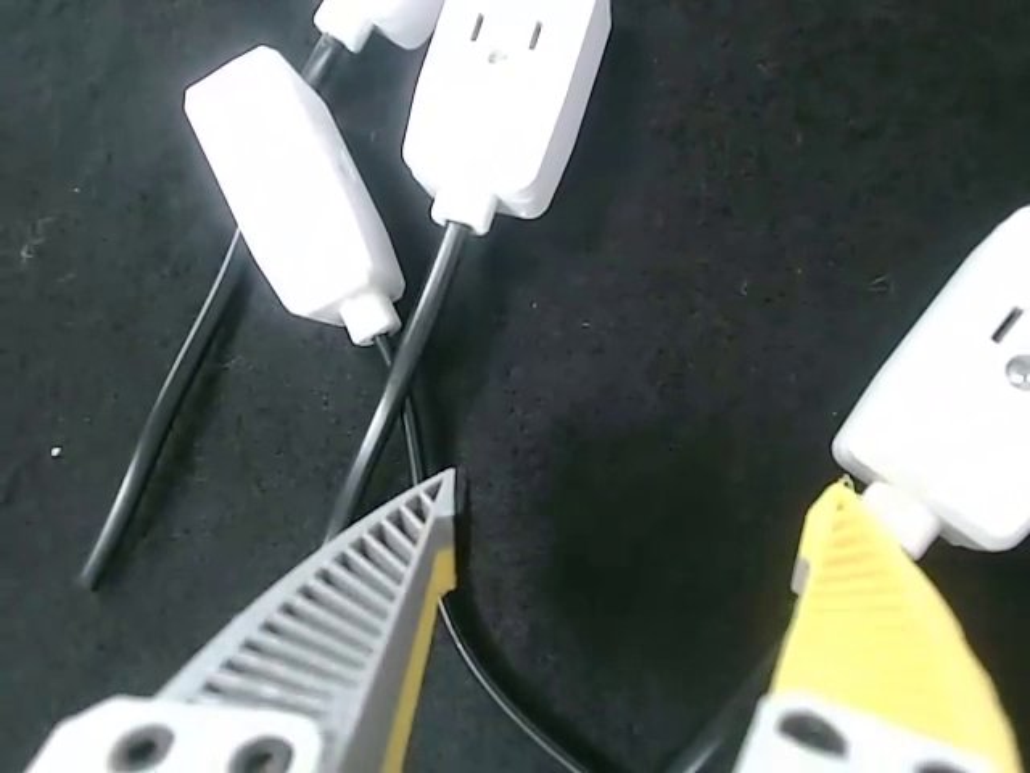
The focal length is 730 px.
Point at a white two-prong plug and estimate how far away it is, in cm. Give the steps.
Pixel: (295, 192)
Opposite edges: (232, 62), (367, 341)
Apparent size = √((367 - 232)² + (341 - 62)²) = 310 px
Actual size ≈ 5.9 cm
Distance from the camera = focal length × actual size / apparent size = 730 × 5.9 / 310 = 13.9 cm
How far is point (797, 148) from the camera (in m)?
0.14
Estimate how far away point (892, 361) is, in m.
0.12
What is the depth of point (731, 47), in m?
0.15
